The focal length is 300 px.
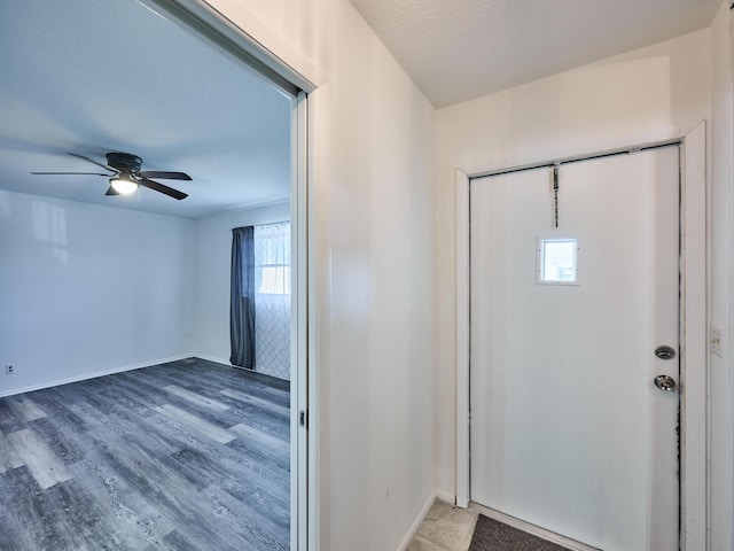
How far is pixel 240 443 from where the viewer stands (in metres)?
2.57

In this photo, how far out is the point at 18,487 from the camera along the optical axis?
2039mm

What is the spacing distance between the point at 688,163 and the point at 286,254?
149 inches

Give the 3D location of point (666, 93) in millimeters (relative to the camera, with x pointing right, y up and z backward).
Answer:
(1302, 789, -1323)

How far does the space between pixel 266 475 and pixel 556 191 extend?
2.59 metres

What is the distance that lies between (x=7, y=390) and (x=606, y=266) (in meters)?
5.98

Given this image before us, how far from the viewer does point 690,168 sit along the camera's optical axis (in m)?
1.26

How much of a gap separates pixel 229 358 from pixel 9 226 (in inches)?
121

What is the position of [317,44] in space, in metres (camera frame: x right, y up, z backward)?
(-0.16, 0.76, -1.01)

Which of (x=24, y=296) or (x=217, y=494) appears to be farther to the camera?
(x=24, y=296)

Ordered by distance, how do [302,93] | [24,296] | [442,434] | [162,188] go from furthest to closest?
1. [24,296]
2. [162,188]
3. [442,434]
4. [302,93]

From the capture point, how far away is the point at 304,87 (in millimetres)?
987

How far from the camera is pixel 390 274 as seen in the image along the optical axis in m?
1.43

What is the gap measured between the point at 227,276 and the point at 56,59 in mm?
3748

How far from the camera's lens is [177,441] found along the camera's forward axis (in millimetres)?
2594

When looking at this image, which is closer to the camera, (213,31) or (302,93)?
(213,31)

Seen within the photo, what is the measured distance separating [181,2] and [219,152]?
2.09 metres

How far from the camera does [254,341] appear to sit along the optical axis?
14.8 ft

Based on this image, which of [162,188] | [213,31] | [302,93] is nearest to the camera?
[213,31]

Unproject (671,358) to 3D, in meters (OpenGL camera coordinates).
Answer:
(1.34, -0.37, -1.34)

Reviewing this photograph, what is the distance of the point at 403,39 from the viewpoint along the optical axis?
1328 millimetres

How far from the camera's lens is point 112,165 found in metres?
2.52

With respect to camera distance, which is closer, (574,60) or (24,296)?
(574,60)
